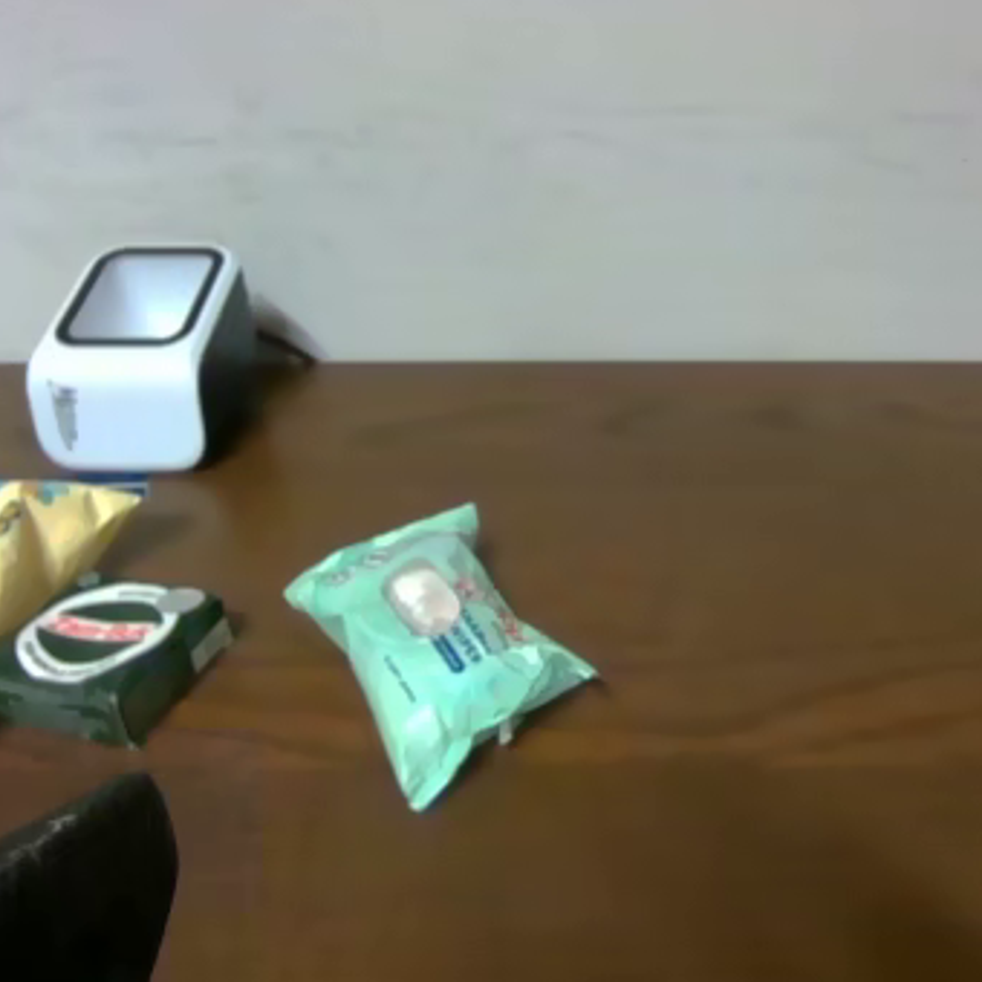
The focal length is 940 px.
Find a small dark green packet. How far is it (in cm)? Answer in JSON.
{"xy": [90, 671], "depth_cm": 31.8}
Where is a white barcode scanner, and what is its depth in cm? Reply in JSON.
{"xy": [142, 365], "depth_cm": 46.0}
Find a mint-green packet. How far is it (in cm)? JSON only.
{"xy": [454, 665], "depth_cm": 31.4}
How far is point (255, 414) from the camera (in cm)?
54.2
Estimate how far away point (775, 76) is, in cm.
52.6
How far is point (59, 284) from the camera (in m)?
0.581
